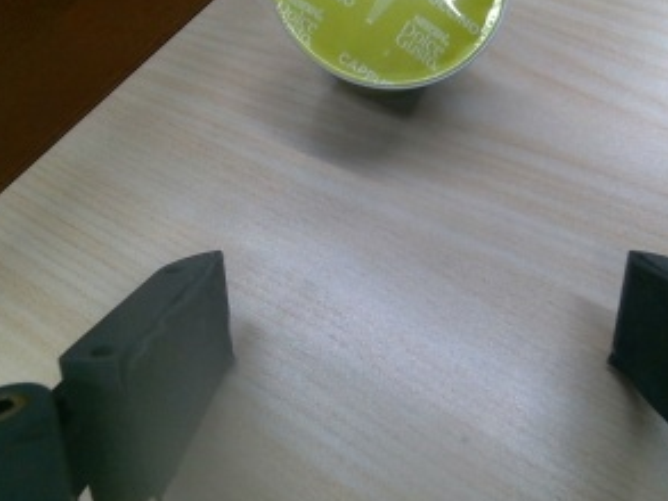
(1) I want to know how far the capsule at (386, 21) is from the camera. (Unit: centimeters)
Solution: 10.4 centimetres.
(2) Tell me the distance between the camera and point (17, 445). (Unit: centimeters)
Solution: 5.2 centimetres.
(3) Does point (160, 486) appear deeper in the image than point (381, 342)?
Solution: Nope.
(4) Between point (23, 3) and point (536, 351), what's closest to the camera?
Solution: Point (536, 351).
(5) Is the distance from the camera to point (377, 60) smaller than the distance from the camera to point (324, 130)?
Solution: Yep.
(6) what's the real distance point (324, 130) to the capsule at (386, 21)
(Unit: centimeters)
Solution: 3.4 centimetres.
